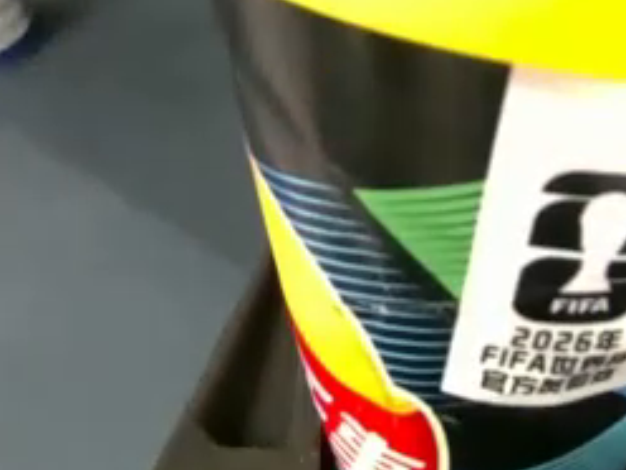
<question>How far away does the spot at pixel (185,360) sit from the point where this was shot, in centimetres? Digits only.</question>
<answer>29.6</answer>
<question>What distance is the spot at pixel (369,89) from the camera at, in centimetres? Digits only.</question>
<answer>4.7</answer>
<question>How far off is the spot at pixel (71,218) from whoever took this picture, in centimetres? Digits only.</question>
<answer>35.0</answer>
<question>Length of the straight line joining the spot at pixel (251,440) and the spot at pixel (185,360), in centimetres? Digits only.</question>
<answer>21.3</answer>
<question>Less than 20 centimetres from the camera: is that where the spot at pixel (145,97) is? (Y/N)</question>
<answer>N</answer>
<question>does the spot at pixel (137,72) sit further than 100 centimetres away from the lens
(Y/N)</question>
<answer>N</answer>
